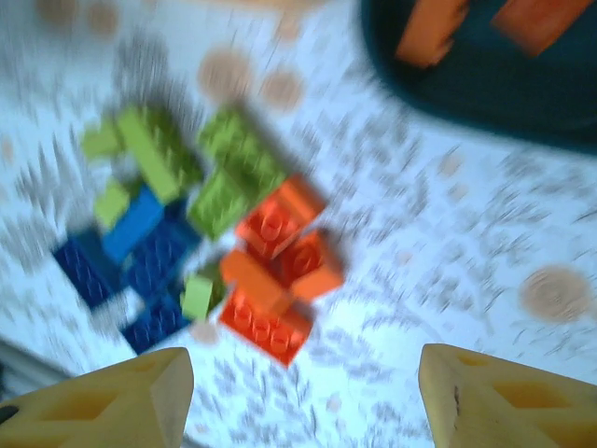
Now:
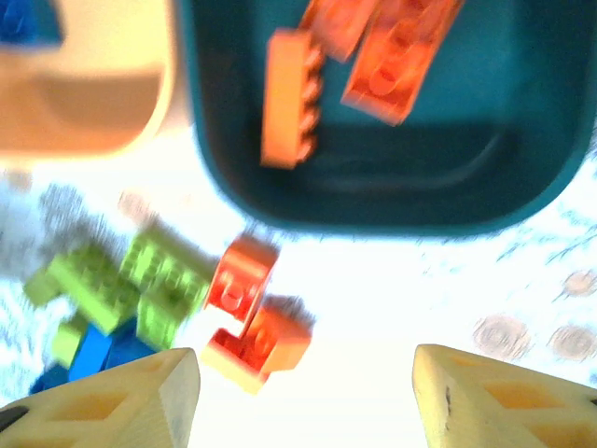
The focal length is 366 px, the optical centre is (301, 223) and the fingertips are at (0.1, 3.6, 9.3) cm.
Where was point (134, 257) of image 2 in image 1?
[215, 128]
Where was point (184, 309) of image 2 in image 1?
[255, 193]
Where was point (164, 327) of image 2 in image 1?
[221, 211]
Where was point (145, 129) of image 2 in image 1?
out of view
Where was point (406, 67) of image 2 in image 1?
out of view
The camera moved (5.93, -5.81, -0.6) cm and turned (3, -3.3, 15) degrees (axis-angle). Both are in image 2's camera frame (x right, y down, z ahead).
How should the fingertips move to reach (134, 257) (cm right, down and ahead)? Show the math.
In image 1: (215, 128)
Lens distortion: small
Corrected for the turn = (215, 128) rotated by (-3, 3.3, -15) degrees = (219, 171)
Disparity in y = 171 - 257 = -86 px
Pixels from centre = 171 - 223 = -52 px
Depth = (focal length * move down - pixels from centre * move ahead) / disparity = (366 * (-5.81) - (-52) * (-0.6)) / (-86) = (-2126.46 - 31.2) / (-86) = -2157.66 / (-86) = 25.1 cm
Right of the camera = (x - centre x) * depth / focal length = (134 - 301) * 25.1 / 366 = -11.5 cm
Down from the camera = (y - centre y) * depth / focal length = (257 - 223) * 25.1 / 366 = 2.3 cm
Offset = (right, down, depth) - fingertips = (-11.5, 2.3, 25.1) - (0.1, 3.6, 9.3) = (-11.6, -1.3, 15.8) cm
Between the fingers? no
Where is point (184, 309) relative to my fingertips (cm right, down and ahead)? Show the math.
In image 1: (255, 193)
Lens distortion: small
Corrected for the turn = (255, 193) rotated by (-3, 3.3, -15) degrees = (272, 222)
Disparity in x = 272 - 184 = 88 px
Pixels from centre = 272 - 301 = -29 px
Depth = (focal length * move right - pixels from centre * move ahead) / disparity = (366 * 5.93 - (-29) * (-0.6)) / 88 = (2170.38 - 17.4) / 88 = 2152.98 / 88 = 24.5 cm
Right of the camera = (x - centre x) * depth / focal length = (184 - 301) * 24.5 / 366 = -7.8 cm
Down from the camera = (y - centre y) * depth / focal length = (309 - 223) * 24.5 / 366 = 5.8 cm
Offset = (right, down, depth) - fingertips = (-7.8, 5.8, 24.5) - (0.1, 3.6, 9.3) = (-7.9, 2.2, 15.2) cm
Between the fingers? no
